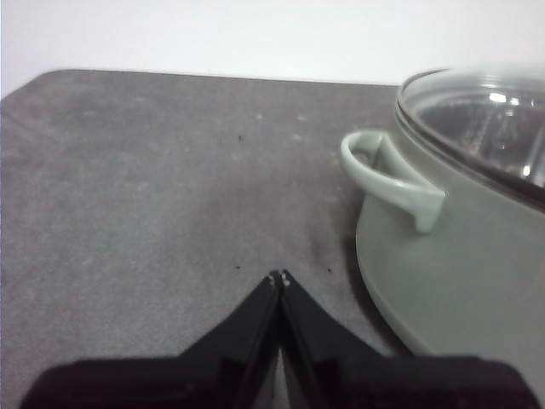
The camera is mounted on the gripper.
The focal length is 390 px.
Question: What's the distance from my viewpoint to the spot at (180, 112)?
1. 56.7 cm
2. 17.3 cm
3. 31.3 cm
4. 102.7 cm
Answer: 1

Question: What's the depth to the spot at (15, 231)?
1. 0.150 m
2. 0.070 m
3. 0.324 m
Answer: 3

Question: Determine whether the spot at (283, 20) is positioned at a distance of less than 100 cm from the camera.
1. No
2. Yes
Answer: 2

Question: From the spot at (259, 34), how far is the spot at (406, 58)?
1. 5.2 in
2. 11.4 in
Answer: 2

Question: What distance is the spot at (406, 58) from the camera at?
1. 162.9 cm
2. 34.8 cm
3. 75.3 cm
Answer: 3

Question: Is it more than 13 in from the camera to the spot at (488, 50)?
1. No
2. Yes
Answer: 2

